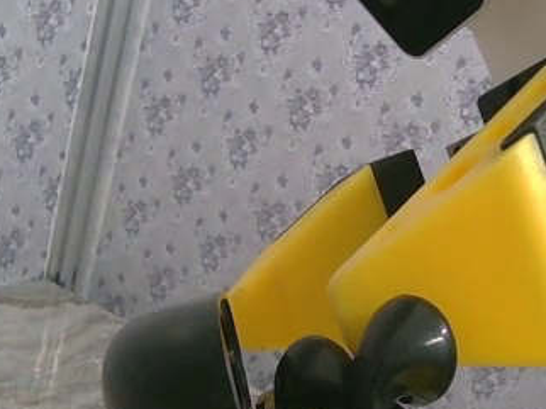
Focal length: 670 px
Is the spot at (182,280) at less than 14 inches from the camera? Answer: Nope.
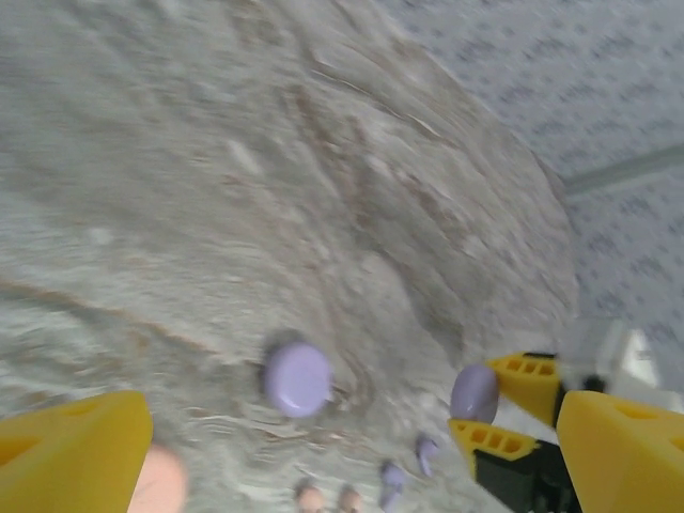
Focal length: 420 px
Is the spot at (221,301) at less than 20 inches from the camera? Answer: Yep.
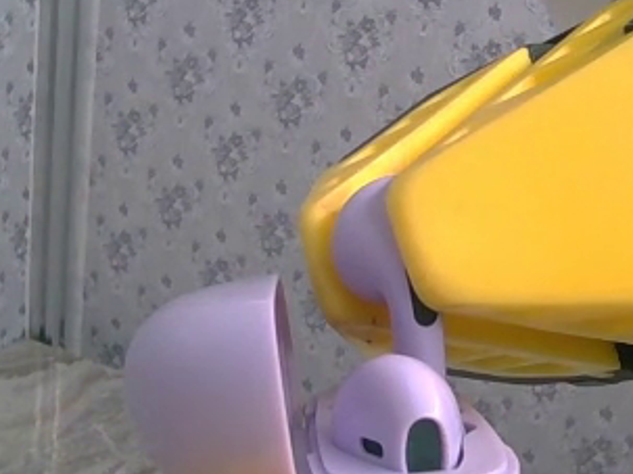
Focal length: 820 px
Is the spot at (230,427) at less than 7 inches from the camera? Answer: Yep.
